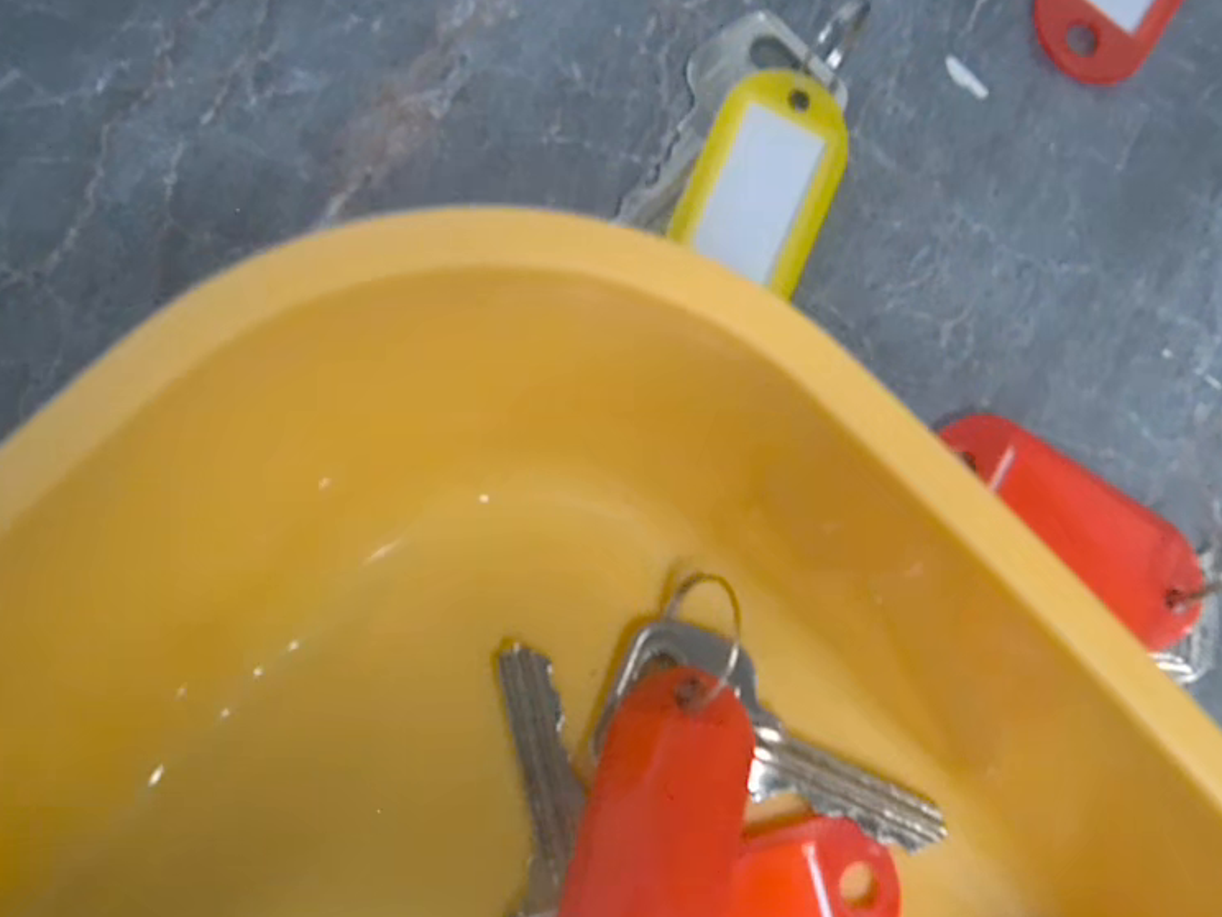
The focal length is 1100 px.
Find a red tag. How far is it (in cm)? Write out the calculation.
Location: (1139, 562)
Edges: (991, 415), (1196, 622)
Apparent size = √((1196 − 991)² + (622 − 415)²) = 291 px
Actual size ≈ 4.5 cm
Distance = focal length × actual size / apparent size = 1100 × 4.5 / 291 = 17.0 cm
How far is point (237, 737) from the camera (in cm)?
15.5
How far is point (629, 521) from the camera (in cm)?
16.5
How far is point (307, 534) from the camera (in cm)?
14.5
